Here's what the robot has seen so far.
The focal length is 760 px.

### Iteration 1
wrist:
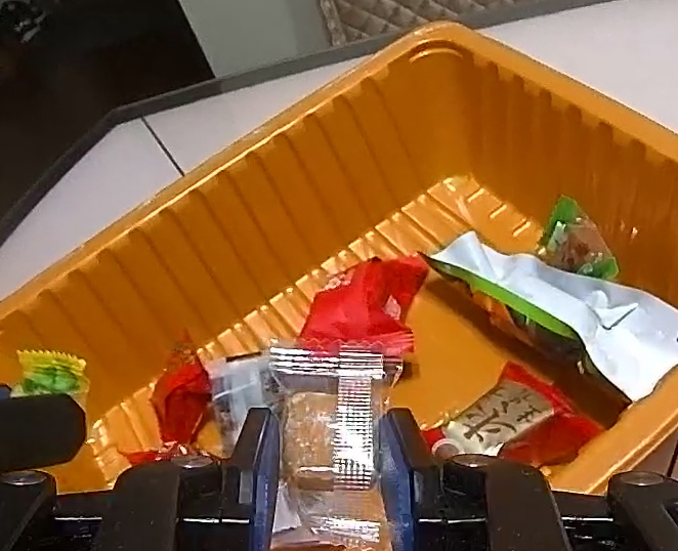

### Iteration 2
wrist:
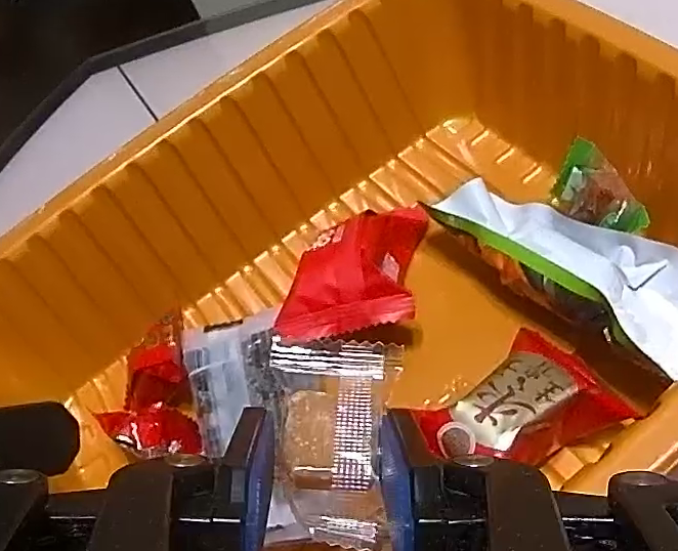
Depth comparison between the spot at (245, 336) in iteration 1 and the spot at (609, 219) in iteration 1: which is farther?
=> The spot at (245, 336) in iteration 1 is farther.
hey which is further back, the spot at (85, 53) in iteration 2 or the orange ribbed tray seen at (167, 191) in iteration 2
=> The spot at (85, 53) in iteration 2 is the more distant one.
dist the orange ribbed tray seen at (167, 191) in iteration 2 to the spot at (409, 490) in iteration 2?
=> My estimate is 8.1 in.
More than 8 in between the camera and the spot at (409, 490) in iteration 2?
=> no
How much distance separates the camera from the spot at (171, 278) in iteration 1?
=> Its depth is about 12.9 in.
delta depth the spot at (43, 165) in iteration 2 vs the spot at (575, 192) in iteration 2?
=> Around 6.3 in deeper.
